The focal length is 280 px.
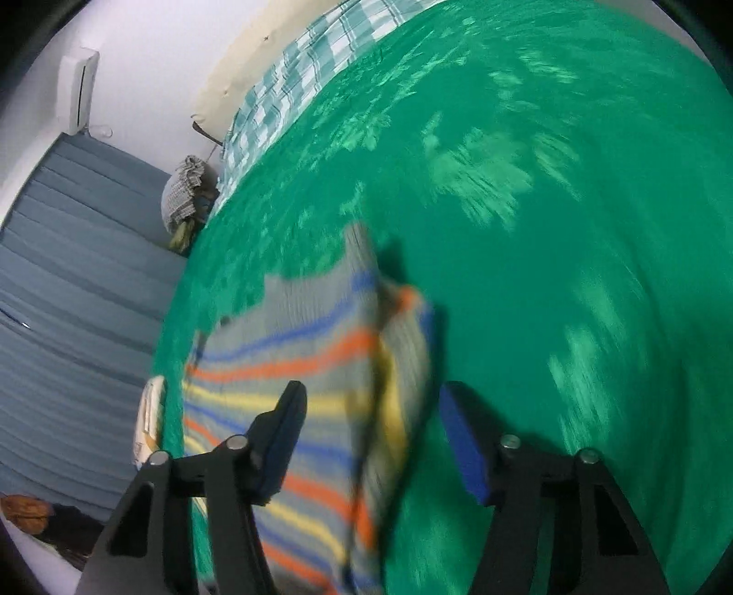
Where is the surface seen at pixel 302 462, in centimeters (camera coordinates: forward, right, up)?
(13.7, -3.7, -8.3)

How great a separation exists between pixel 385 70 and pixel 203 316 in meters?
0.57

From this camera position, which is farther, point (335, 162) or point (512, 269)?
point (335, 162)

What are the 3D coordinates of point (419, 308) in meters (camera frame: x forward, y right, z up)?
(0.123, 0.022, 0.001)

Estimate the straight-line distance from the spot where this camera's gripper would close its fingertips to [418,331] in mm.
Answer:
36

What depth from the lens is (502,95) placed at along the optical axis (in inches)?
5.10

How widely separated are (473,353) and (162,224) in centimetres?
248.4

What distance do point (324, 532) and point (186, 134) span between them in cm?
226.5

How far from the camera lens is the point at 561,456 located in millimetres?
58

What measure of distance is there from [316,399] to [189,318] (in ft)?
2.23

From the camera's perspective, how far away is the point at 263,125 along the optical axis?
89.6 centimetres

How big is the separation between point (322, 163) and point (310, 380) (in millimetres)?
265

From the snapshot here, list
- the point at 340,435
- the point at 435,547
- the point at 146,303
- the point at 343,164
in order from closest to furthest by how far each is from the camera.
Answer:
the point at 435,547 → the point at 340,435 → the point at 343,164 → the point at 146,303

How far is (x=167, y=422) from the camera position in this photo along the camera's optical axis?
58.9 centimetres

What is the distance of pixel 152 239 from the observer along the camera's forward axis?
5.484 ft

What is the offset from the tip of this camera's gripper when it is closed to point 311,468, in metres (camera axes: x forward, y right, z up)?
(0.001, -0.032, -0.046)

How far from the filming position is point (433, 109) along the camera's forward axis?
7.00 inches

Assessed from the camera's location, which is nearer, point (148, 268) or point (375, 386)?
point (375, 386)

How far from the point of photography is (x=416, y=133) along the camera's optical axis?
181mm

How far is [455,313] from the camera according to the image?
11.5cm

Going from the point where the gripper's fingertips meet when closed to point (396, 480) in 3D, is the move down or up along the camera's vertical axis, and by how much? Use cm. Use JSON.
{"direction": "down", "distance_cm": 3.5}

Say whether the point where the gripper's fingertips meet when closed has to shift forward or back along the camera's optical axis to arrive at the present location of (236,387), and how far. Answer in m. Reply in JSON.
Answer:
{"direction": "forward", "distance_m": 0.116}

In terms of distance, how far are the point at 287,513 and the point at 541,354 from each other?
163mm

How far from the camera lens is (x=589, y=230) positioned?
8.0 centimetres

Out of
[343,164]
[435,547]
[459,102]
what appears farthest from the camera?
[343,164]

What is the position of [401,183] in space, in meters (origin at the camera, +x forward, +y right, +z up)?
(0.171, 0.021, 0.085)

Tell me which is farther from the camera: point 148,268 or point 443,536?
point 148,268
